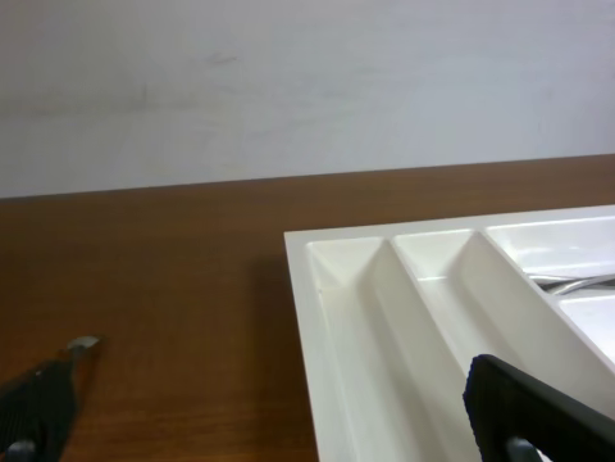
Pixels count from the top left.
### The point at (108, 216) is how far from the point at (46, 356), in centimeters? Digits only.
23.9

### What's the camera depth reading for the point at (474, 212), in centimeters? Digits only.
51.0

### Figure out whether the point at (108, 216) or the point at (46, 356) is nearer the camera.
point at (46, 356)

